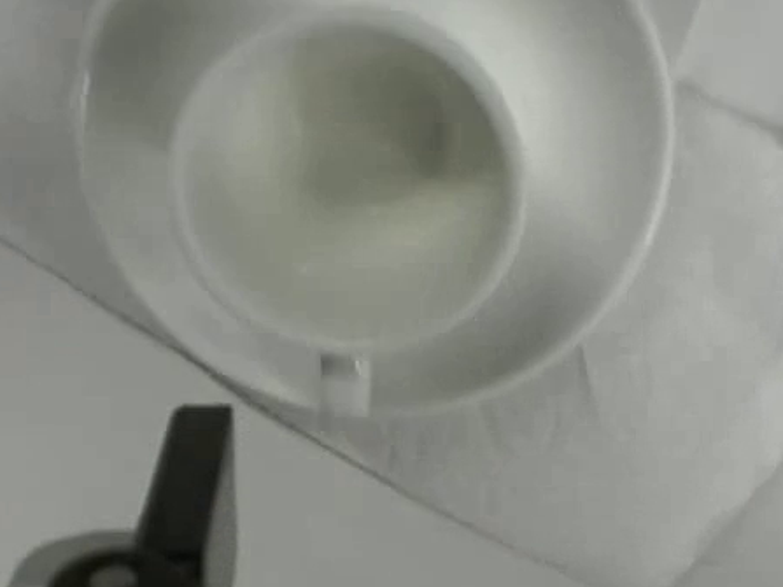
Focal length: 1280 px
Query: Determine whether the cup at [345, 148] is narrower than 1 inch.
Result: no
